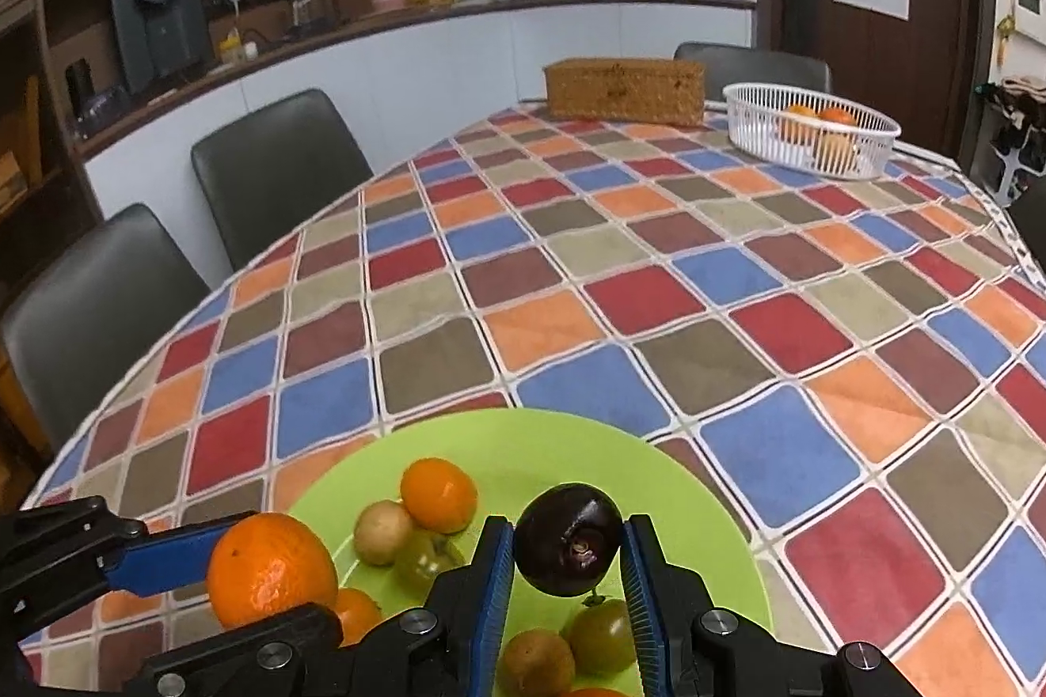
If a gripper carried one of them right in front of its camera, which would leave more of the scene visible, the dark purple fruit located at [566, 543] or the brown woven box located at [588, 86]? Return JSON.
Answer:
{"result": "the dark purple fruit"}
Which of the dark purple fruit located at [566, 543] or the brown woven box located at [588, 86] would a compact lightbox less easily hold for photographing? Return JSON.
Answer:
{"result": "the brown woven box"}
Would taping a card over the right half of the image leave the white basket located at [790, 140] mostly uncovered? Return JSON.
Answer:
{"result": "no"}
